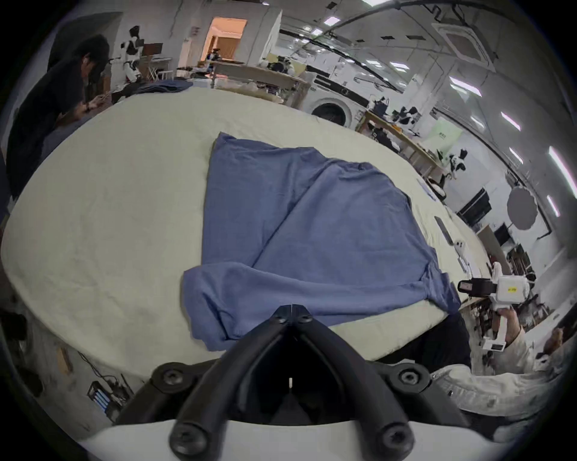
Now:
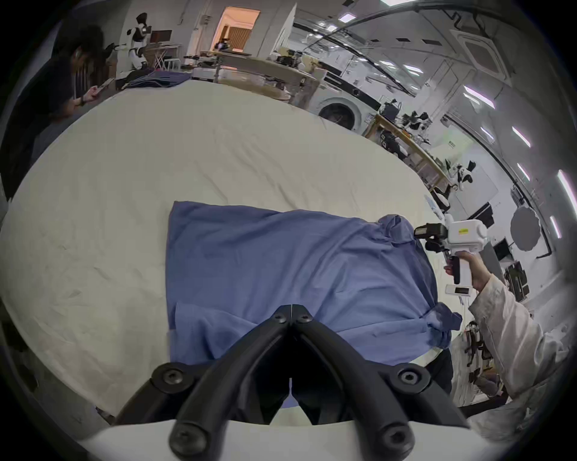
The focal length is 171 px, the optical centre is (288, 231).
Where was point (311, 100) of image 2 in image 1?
[303, 102]
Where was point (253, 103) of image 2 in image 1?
[253, 105]
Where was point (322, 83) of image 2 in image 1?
[312, 85]
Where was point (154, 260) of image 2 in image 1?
[188, 211]
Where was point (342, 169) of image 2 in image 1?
[338, 155]
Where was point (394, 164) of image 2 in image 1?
[385, 154]
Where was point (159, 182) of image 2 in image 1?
[187, 158]
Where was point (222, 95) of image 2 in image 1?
[224, 99]
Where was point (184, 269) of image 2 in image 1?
[216, 217]
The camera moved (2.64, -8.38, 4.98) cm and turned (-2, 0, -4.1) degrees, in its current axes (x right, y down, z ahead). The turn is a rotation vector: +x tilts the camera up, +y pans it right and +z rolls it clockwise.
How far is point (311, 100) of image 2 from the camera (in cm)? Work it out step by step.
In image 1: (303, 102)
Lens distortion: too large to triangulate
Estimated depth ≈ 115.0 cm
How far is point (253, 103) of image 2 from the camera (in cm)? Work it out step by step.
In image 1: (253, 105)
Lens distortion: too large to triangulate
Estimated depth ≈ 57.3 cm
